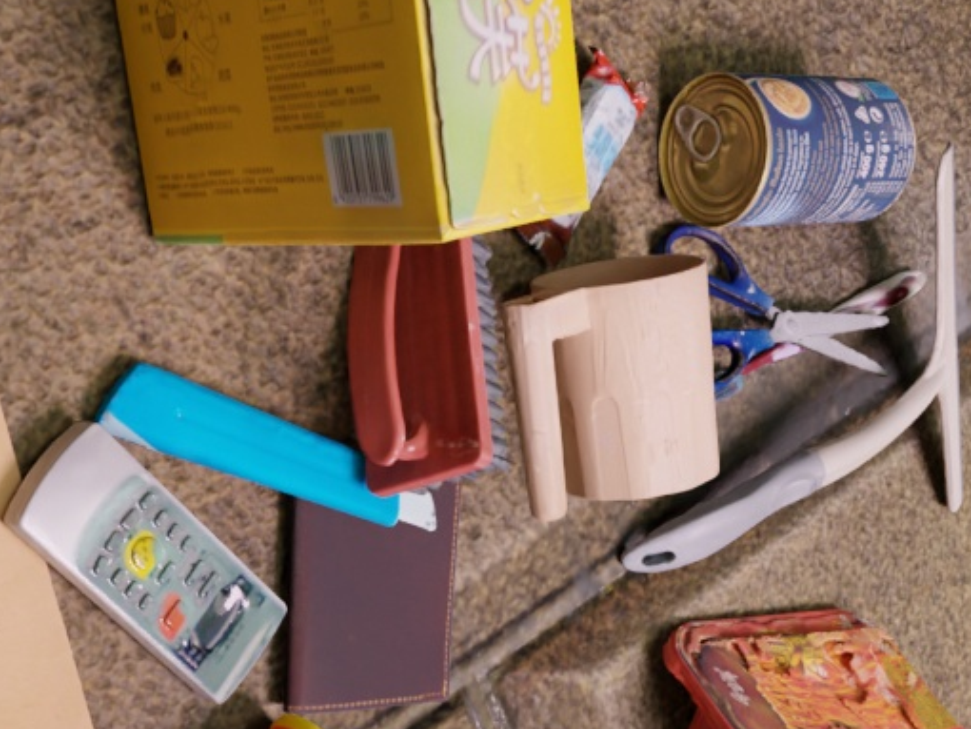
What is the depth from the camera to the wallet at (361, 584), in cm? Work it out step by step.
Edge pixels: (323, 506), (323, 713)
Actual size parallel to the image plane ≈ 9.7 cm
Size in the image = 713 − 506 = 207 px
Focal length ≈ 1750 px
Distance from the camera = focal length × actual size ÷ size in the image = 1750 × 9.7 ÷ 207 = 82.0 cm
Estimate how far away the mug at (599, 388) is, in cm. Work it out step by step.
Edge pixels: (610, 259), (610, 500)
Actual size parallel to the image plane ≈ 11.5 cm
Size in the image = 500 − 259 = 241 px
Distance from the camera = focal length × actual size ÷ size in the image = 1750 × 11.5 ÷ 241 = 83.5 cm
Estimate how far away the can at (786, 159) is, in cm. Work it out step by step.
Edge pixels: (658, 149), (915, 149)
Actual size parallel to the image plane ≈ 13.0 cm
Size in the image = 915 − 658 = 257 px
Distance from the camera = focal length × actual size ÷ size in the image = 1750 × 13.0 ÷ 257 = 88.5 cm
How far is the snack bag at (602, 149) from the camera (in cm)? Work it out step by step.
Edge pixels: (617, 68), (544, 266)
Actual size parallel to the image plane ≈ 10.2 cm
Size in the image = √((617 − 544)² + (266 − 68)²) = 211 px
Distance from the camera = focal length × actual size ÷ size in the image = 1750 × 10.2 ÷ 211 = 84.6 cm
